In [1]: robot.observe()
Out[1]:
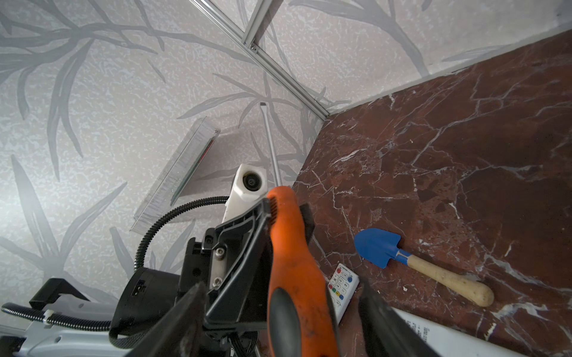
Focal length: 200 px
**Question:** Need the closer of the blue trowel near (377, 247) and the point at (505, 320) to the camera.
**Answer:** point at (505, 320)

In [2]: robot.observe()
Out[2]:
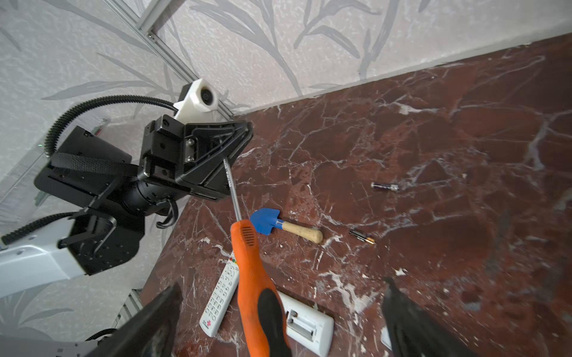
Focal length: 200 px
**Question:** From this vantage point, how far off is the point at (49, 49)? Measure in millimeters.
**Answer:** 534

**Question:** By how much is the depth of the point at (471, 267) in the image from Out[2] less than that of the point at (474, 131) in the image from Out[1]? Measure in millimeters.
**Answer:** 75

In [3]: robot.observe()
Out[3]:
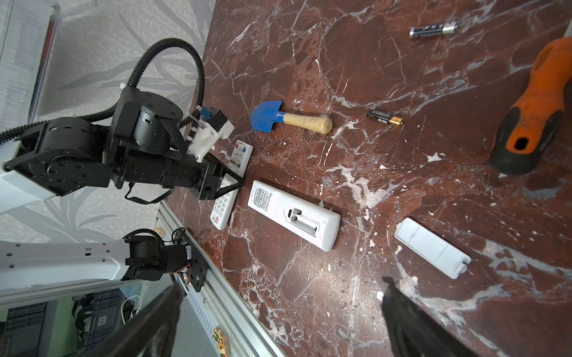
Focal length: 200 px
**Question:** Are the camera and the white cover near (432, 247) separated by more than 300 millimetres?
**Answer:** No.

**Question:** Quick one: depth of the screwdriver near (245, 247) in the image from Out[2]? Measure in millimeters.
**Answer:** 146

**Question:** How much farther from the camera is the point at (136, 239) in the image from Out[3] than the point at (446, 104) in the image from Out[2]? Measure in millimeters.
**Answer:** 98

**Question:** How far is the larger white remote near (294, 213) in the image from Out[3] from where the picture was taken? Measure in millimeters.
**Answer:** 307

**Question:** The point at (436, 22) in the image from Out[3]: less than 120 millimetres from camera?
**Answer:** No.

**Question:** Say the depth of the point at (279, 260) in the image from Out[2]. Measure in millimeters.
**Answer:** 416

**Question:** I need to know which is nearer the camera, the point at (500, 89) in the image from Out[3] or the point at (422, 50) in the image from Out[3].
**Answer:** point at (500, 89) in the image from Out[3]

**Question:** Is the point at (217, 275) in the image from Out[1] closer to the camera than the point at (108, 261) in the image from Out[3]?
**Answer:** Yes.

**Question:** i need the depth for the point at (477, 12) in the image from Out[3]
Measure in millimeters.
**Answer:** 205

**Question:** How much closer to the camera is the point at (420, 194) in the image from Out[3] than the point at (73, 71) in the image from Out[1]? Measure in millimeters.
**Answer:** 333

